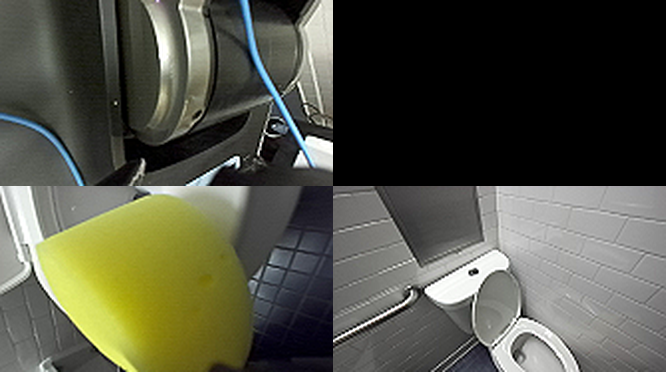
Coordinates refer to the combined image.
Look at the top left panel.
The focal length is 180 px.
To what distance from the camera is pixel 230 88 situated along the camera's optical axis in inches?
4.54

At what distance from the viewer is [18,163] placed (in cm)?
12.8

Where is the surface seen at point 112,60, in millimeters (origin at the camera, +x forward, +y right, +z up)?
(126, -37, 27)

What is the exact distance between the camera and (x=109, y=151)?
0.465ft

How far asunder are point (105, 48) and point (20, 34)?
0.205 feet

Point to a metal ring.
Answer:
(193, 70)

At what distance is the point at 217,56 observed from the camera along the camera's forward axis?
10.2 cm

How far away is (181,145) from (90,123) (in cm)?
11.6

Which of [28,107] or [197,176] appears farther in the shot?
[197,176]

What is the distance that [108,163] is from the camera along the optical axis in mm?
149

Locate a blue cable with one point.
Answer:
(268, 84)

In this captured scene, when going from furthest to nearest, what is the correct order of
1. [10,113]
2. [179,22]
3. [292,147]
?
[292,147], [10,113], [179,22]

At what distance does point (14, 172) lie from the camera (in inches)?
5.01

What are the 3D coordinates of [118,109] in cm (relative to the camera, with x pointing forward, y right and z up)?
(13.5, -3.5, -0.9)

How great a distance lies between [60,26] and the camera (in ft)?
0.43

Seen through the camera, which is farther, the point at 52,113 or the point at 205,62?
the point at 52,113

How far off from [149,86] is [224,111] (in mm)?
59

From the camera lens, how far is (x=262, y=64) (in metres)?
0.13

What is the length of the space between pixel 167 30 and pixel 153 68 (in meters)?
0.02
